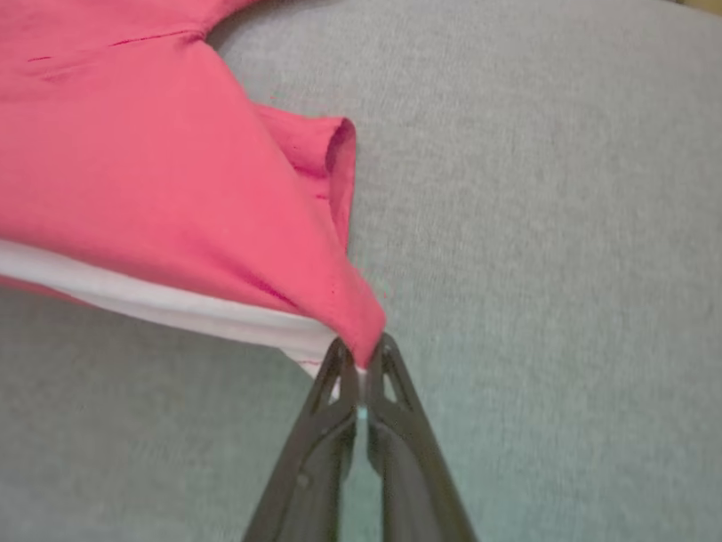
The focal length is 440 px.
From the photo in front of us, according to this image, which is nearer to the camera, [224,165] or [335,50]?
[224,165]

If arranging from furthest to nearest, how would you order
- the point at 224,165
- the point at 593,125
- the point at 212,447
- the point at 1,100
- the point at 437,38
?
the point at 437,38 → the point at 593,125 → the point at 1,100 → the point at 224,165 → the point at 212,447

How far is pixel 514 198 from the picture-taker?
8.76 inches

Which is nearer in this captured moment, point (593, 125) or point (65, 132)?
point (65, 132)

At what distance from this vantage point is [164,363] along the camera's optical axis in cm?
17.4

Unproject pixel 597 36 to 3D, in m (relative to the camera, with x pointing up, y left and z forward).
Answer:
(0.156, -0.158, 0.305)

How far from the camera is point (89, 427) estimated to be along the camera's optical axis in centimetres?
16.2

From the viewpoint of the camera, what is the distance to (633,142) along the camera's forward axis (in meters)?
0.251

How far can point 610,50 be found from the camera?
298 mm

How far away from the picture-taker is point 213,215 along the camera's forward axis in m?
0.169

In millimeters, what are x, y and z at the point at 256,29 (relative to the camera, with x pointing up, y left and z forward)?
(145, 63, 276)

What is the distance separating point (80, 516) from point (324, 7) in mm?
307

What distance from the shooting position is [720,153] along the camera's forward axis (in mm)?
256

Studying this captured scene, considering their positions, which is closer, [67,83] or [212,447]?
[212,447]

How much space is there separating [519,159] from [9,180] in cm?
23.6

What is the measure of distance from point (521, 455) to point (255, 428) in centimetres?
10.5

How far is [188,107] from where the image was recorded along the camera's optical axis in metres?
0.211

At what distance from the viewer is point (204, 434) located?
0.164m

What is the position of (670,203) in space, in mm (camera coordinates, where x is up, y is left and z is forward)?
(35, -161, 231)

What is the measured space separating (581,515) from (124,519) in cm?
17.2

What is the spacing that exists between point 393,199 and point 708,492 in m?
0.182

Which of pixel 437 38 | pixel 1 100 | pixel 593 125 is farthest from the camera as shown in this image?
pixel 437 38

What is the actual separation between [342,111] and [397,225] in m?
0.076
